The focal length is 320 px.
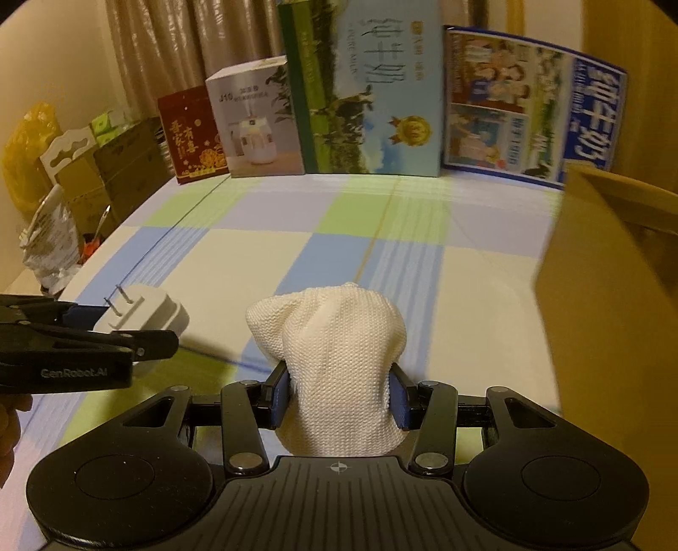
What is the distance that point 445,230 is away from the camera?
0.33 metres

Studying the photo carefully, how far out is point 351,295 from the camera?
13.8cm

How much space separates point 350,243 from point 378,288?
7.4 cm

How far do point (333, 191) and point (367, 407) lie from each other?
13.79 inches

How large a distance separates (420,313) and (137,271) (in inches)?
13.27

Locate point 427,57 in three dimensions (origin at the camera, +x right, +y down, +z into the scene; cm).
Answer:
(10.9, -28.7, 29.7)

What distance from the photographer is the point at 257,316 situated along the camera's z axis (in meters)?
0.14

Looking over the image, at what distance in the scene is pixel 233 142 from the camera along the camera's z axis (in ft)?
1.44

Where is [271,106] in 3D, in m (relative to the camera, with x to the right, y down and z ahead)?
(-0.093, -0.262, 0.385)

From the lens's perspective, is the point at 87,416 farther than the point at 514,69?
No

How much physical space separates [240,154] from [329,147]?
14.6cm

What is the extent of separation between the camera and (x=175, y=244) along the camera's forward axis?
373mm

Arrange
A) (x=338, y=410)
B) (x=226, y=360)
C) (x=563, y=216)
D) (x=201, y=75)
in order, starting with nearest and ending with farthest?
(x=338, y=410) < (x=563, y=216) < (x=226, y=360) < (x=201, y=75)

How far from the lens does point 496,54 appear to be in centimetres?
28.8

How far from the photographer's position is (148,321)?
18.4 centimetres

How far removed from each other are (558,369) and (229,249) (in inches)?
13.68

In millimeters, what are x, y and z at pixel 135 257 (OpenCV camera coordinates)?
(-272, -48, 366)

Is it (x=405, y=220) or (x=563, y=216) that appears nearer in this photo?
(x=563, y=216)

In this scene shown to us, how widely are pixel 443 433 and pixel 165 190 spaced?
1.959ft

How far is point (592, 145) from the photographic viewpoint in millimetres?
312

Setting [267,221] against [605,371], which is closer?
[605,371]

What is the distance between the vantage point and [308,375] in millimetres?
118

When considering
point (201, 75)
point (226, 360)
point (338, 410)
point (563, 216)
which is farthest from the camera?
point (201, 75)
